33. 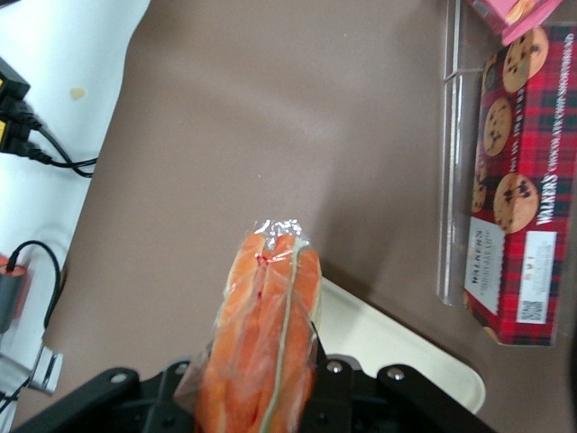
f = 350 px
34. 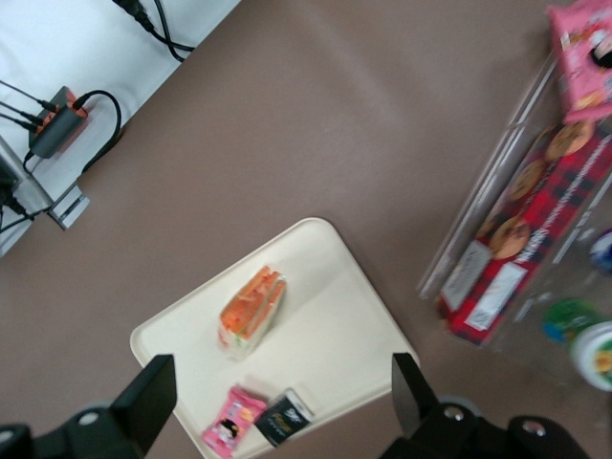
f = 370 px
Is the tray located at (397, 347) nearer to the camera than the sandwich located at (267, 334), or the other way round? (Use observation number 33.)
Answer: sandwich
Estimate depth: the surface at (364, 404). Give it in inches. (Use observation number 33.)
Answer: 3.9
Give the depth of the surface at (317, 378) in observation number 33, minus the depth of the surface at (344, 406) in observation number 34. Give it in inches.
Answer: -17.0
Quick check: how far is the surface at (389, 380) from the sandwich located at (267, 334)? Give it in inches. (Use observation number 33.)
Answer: 1.7
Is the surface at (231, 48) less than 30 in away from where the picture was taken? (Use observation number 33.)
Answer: yes
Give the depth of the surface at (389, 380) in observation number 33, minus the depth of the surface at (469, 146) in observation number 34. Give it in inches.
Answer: -13.8
